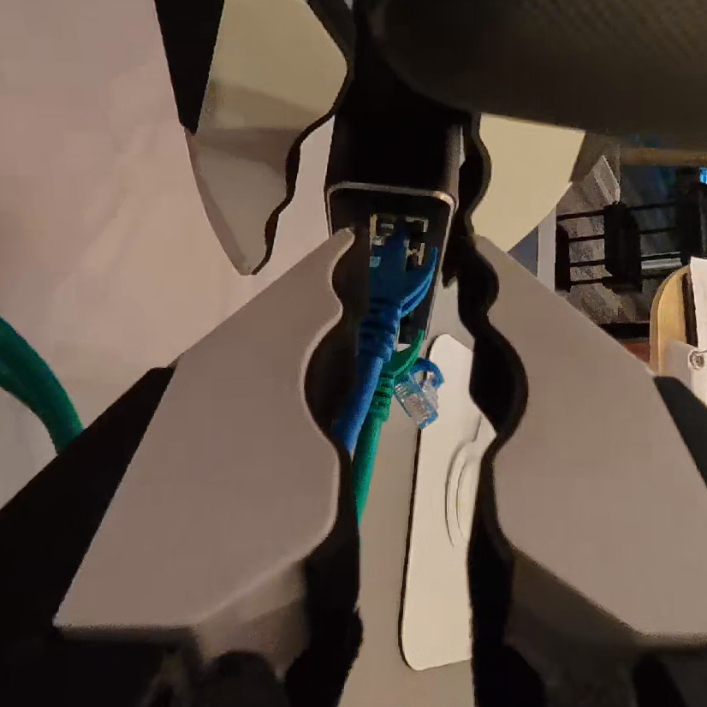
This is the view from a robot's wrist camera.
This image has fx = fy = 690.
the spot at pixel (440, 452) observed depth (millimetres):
498
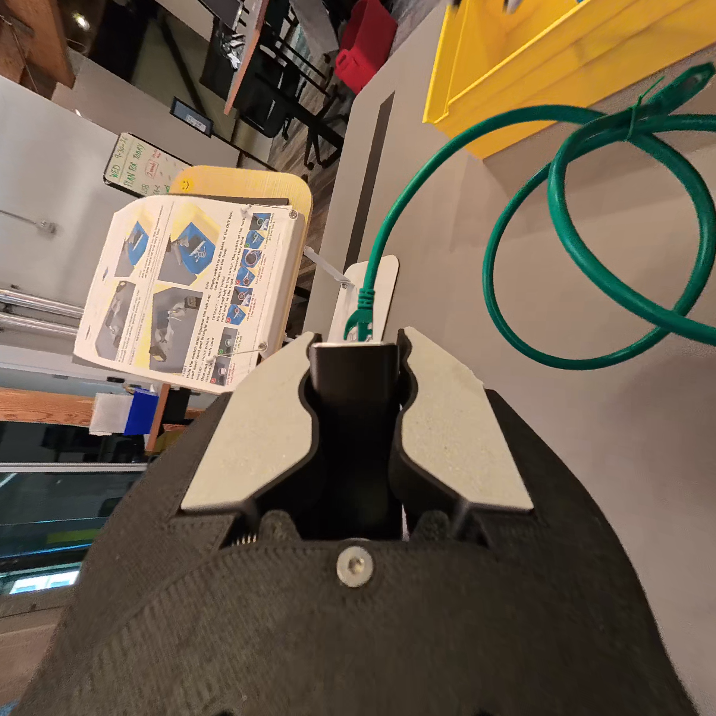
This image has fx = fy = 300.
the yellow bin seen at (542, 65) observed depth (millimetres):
267
